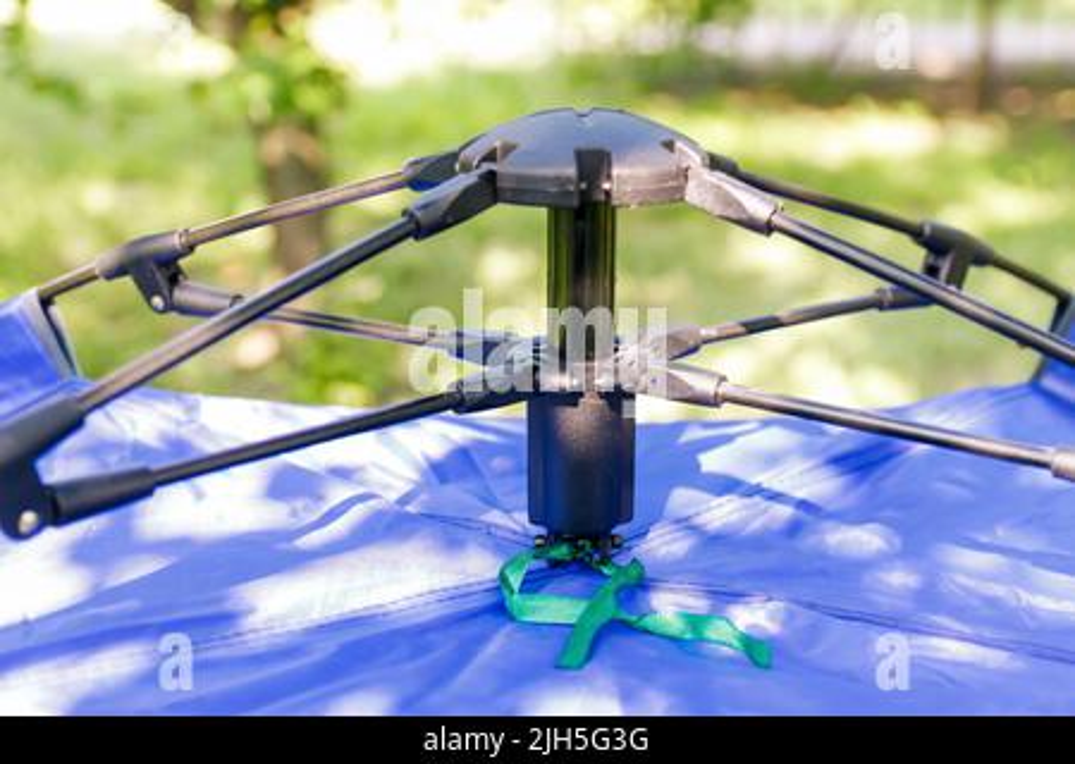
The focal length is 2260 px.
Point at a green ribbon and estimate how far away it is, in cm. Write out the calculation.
Pixel: (610, 607)
Endpoints: (500, 578), (770, 650)
Apparent size = sqrt((770 - 500)^2 + (650 - 578)^2) = 279 px
Physical size ≈ 9.8 cm
Depth = focal length * physical size / apparent size = 2260 * 9.8 / 279 = 79.4 cm
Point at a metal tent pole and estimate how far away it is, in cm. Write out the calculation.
Pixel: (588, 411)
Endpoints: (581, 535), (584, 204)
Apparent size = sqrt((584 - 581)^2 + (535 - 204)^2) = 331 px
Physical size ≈ 12.1 cm
Depth = focal length * physical size / apparent size = 2260 * 12.1 / 331 = 82.6 cm
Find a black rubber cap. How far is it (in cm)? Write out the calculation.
Pixel: (584, 158)
Endpoints: (459, 156), (708, 161)
Apparent size = sqrt((708 - 459)^2 + (161 - 156)^2) = 249 px
Physical size ≈ 8.7 cm
Depth = focal length * physical size / apparent size = 2260 * 8.7 / 249 = 79.0 cm
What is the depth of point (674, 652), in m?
0.784
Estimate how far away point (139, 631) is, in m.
0.794
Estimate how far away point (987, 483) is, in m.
0.921
